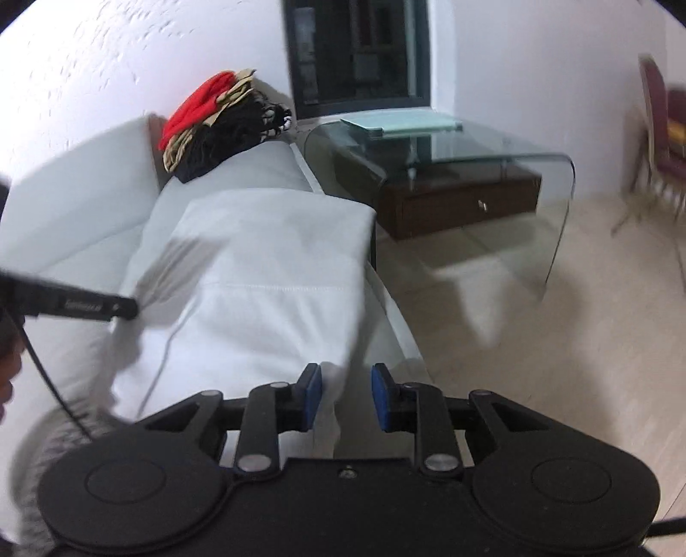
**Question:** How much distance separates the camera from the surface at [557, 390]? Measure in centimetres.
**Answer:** 58.7 cm

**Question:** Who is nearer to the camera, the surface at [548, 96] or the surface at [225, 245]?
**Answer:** The surface at [225, 245]

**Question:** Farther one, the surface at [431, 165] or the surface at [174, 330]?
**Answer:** The surface at [431, 165]

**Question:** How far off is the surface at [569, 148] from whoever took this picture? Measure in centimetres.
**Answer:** 107.6 cm

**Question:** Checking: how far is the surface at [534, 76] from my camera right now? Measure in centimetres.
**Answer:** 83.8 cm

